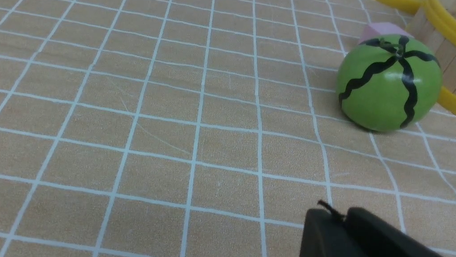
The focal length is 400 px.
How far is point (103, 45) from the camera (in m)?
0.380
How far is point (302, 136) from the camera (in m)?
0.327
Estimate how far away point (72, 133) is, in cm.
29.2
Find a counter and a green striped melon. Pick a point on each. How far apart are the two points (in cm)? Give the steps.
Counter: at (116, 128), depth ≈ 30.3 cm
Green striped melon: at (388, 82), depth ≈ 30.3 cm
Offset across the image ≈ 20.7 cm
Depth offset = 30.3 - 30.3 = 0.0 cm
Straight-line distance = √(offset across the image² + depth offset²) = √(20.7² + 0.0²) = 20.7 cm
